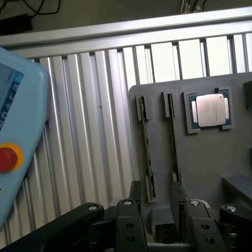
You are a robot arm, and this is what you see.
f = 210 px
depth of the red stop button at (2, 159)
A rough figure will do. Answer: 26 cm
depth of the grey fixture plate at (208, 168)
A rough figure will do. Answer: 29 cm
depth of the ribbed aluminium counter at (92, 105)
A rough figure will do. Answer: 30 cm
depth of the CPU at (210, 108)
A rough figure will do. Answer: 27 cm
depth of the teach pendant at (21, 99)
A rough figure will do. Answer: 27 cm
depth of point (46, 62)
A rough figure will do. Answer: 31 cm
How far is it from the grey fixture plate at (208, 168) over to point (101, 87)? A rough figure will do. Answer: 19 cm
need distance the red stop button at (2, 159) to the ribbed aluminium counter at (92, 105)
A rough figure will do. Answer: 13 cm
